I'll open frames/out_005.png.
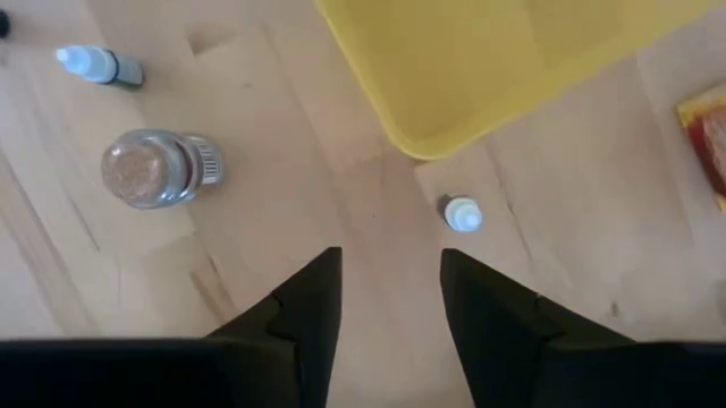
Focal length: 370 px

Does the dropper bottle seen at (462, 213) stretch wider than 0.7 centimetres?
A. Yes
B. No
A
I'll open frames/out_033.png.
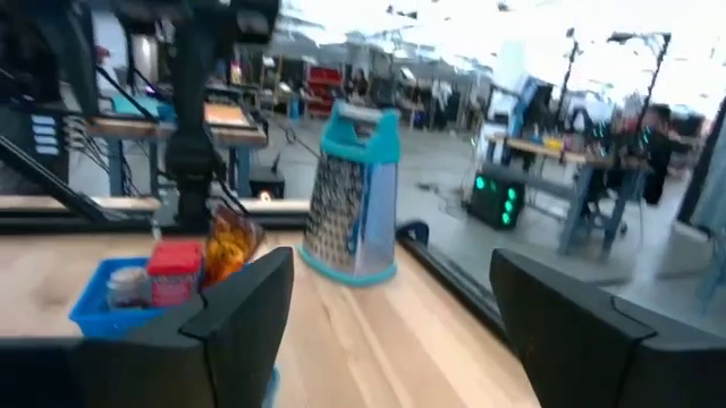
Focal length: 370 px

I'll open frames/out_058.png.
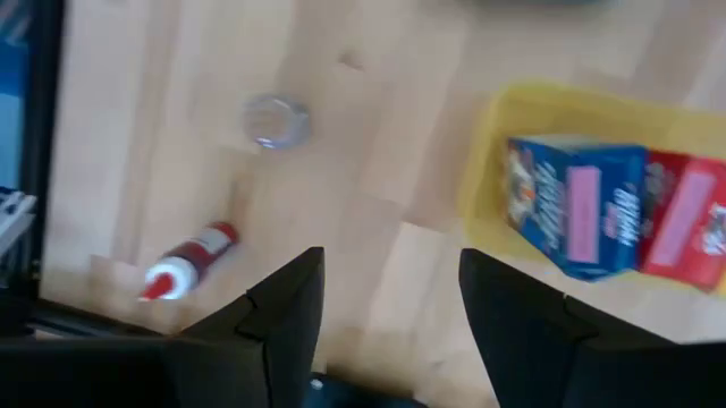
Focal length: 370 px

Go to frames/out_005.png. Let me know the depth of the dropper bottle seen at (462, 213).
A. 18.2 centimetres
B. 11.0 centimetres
A
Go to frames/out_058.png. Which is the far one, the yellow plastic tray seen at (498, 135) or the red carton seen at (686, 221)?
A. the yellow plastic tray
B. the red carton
A
